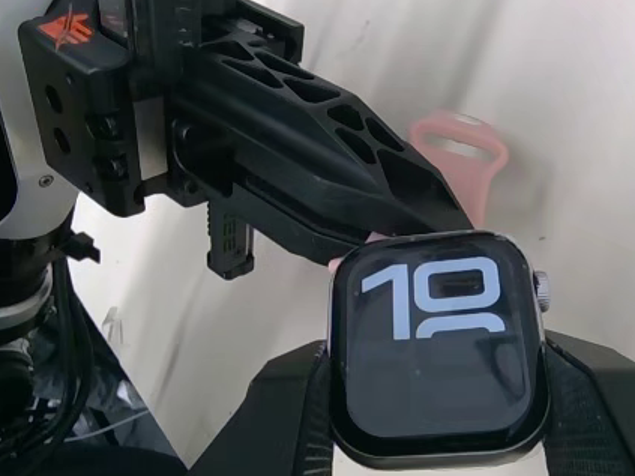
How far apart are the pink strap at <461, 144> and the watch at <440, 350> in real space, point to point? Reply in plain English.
A string stretched from the pink strap at <461, 144> to the watch at <440, 350> would measure 12.2 cm.
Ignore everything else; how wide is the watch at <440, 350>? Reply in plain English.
The watch at <440, 350> is roughly 3.3 cm across.
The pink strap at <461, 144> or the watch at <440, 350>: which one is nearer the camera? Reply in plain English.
Checking the pink strap at <461, 144> against the watch at <440, 350>, the one with less depth is the watch.
